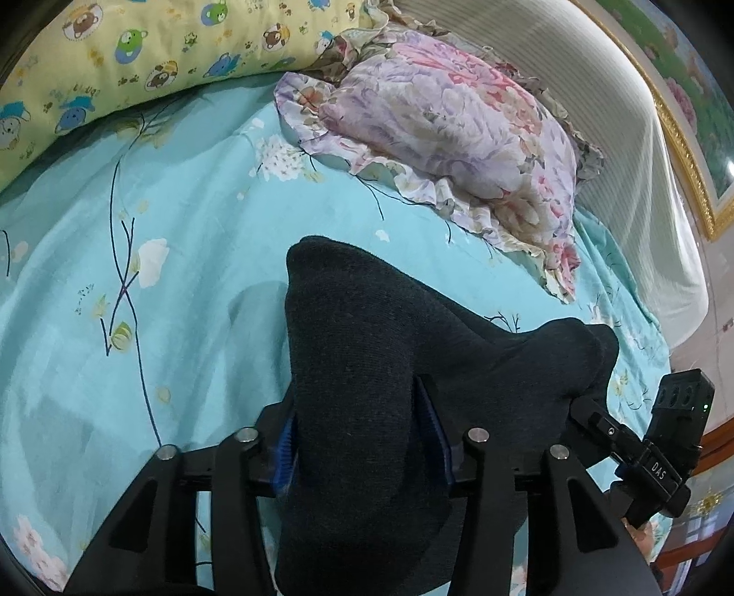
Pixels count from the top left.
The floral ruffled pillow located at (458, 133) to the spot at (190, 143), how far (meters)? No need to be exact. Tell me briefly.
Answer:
Approximately 0.25 meters.
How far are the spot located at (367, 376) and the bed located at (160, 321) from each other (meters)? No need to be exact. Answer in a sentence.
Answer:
The distance is about 0.11 meters.
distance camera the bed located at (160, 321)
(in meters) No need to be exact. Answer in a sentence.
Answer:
The bed located at (160, 321) sits about 0.12 meters away.
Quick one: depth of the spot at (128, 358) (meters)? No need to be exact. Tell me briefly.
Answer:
0.10 meters from the camera.
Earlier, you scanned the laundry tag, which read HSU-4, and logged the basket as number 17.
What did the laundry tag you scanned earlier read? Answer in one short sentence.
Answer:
The laundry tag read HSU-4.
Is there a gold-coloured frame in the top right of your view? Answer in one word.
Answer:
Yes
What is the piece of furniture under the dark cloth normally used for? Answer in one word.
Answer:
Sleeping
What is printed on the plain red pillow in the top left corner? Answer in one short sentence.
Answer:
The pillow in the top left corner is not plain red; it is yellow with small cartoon characters on it.
